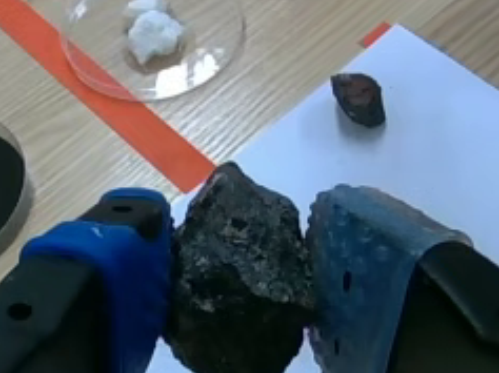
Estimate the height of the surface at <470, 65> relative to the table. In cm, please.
about 0.0 cm
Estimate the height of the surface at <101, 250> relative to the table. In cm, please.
about 20.4 cm
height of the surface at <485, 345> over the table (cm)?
about 21.1 cm
